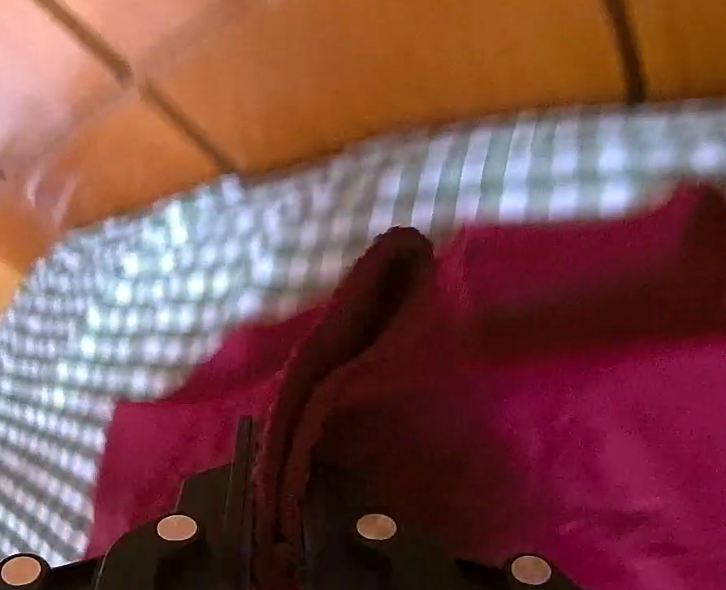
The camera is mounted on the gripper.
Operator: Give a pixel on the red garment, and its distance along the optical axis in inches.
Robot: (x=640, y=416), 6.7 inches
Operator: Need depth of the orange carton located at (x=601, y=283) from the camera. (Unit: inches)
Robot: not in this picture
